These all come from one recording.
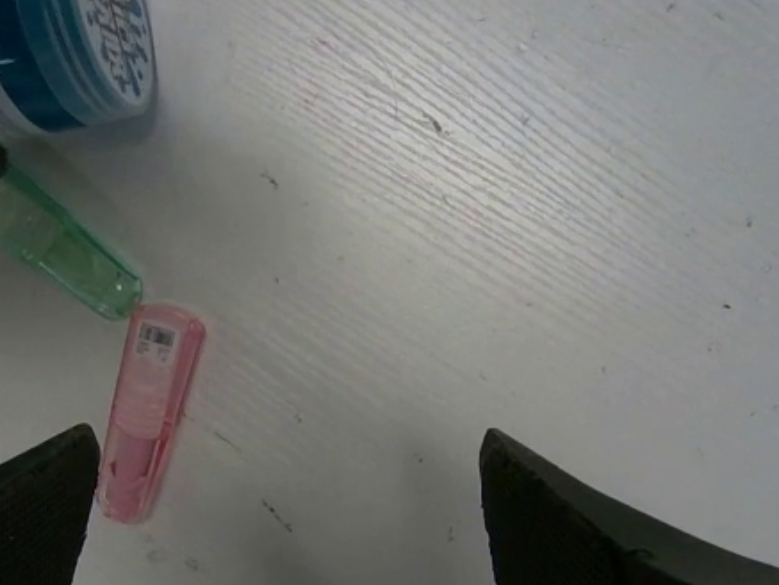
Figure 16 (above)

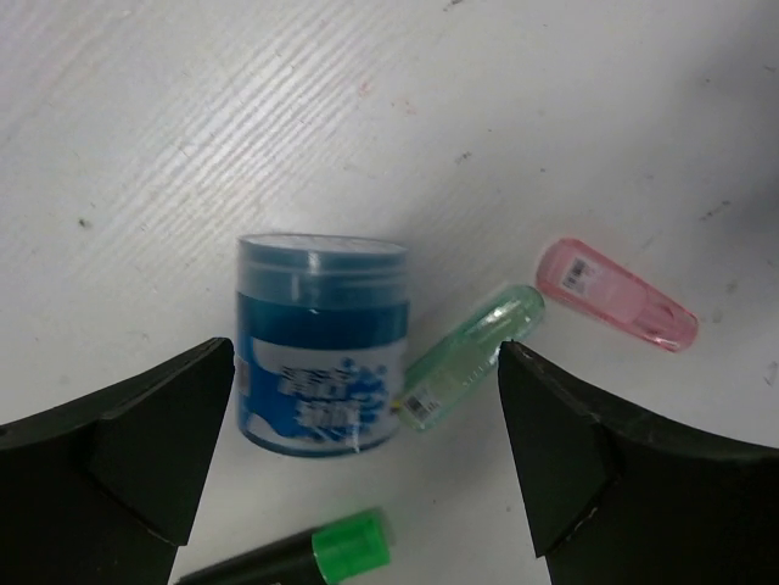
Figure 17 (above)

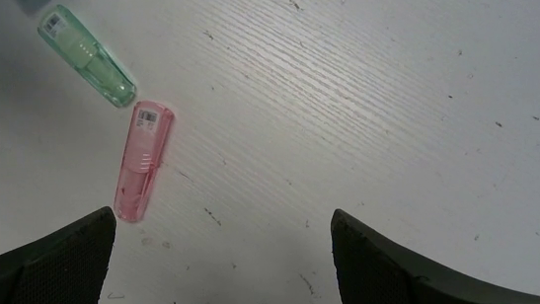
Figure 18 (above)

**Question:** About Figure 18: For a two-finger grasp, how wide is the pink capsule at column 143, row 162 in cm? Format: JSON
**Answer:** {"result_cm": 2.6}

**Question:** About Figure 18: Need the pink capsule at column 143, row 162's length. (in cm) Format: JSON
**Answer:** {"result_cm": 8.5}

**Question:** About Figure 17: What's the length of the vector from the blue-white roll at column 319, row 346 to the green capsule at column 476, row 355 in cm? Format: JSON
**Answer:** {"result_cm": 8.9}

